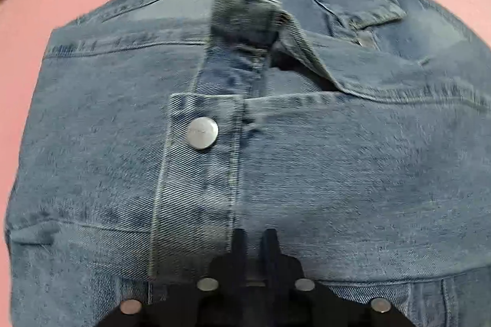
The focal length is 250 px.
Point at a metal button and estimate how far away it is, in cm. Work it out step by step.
Pixel: (202, 133)
Endpoints: (185, 131), (218, 135)
Size in pixels = √((218 - 185)² + (135 - 131)²) = 33 px
True size ≈ 1.8 cm
Depth = focal length · true size / size in pixels = 250 · 1.8 / 33 = 13.6 cm
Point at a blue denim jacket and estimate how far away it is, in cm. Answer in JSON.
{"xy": [369, 164], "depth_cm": 12.4}
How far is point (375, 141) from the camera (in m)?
0.127
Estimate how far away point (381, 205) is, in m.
0.120
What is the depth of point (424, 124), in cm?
12.9
